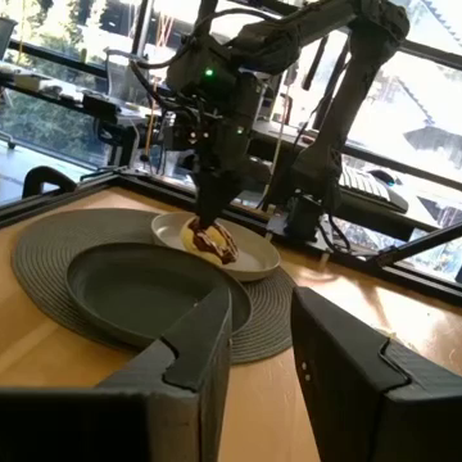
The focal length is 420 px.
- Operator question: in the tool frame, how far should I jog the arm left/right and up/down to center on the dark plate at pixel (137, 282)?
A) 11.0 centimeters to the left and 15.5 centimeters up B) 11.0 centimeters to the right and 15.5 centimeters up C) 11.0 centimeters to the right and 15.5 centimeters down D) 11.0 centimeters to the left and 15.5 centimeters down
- D
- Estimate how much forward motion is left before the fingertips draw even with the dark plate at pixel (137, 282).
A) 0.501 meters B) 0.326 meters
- B
